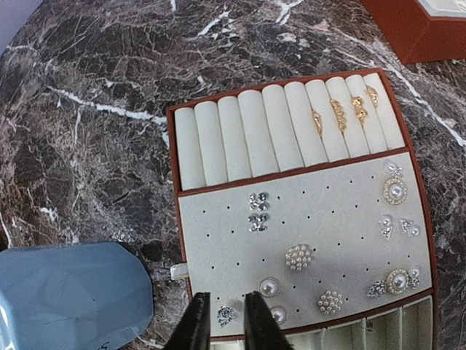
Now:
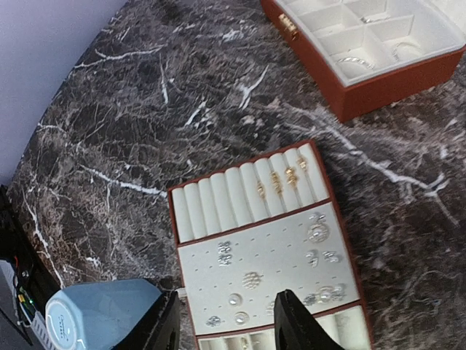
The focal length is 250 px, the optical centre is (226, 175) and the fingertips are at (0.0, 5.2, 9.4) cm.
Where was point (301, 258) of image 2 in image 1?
[371, 226]
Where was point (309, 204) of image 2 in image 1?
[383, 151]
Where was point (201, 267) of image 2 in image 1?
[216, 231]
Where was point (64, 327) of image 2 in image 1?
out of view
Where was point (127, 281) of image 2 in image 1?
[94, 247]
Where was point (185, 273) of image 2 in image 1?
[188, 240]
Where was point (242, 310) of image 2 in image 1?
[278, 301]
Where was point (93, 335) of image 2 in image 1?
[32, 347]
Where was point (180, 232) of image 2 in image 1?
[183, 173]
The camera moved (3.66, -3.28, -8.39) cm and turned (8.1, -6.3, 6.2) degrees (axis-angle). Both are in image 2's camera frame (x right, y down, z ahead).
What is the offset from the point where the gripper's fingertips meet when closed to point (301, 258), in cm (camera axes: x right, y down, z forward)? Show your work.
Same point in image 1: (371, 226)
Lens distortion: too large to triangulate
Depth ≈ 19.3 cm
Right of the camera ≈ 6.3 cm
Down from the camera ≈ 6.8 cm
Offset = (right, down, depth) - fingertips = (6.3, 6.8, 19.3) - (0.0, 5.2, 9.4) = (6.3, 1.6, 9.9) cm
If I closed now, would that point be between the fingertips? no
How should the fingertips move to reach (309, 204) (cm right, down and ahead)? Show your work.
Same point in image 1: (383, 151)
Lens distortion: too large to triangulate
Depth ≈ 20.6 cm
Right of the camera ≈ 7.2 cm
Down from the camera ≈ 2.5 cm
Offset = (right, down, depth) - fingertips = (7.2, 2.5, 20.6) - (0.0, 5.2, 9.4) = (7.2, -2.7, 11.2) cm
If I closed now, would that point be between the fingertips? no
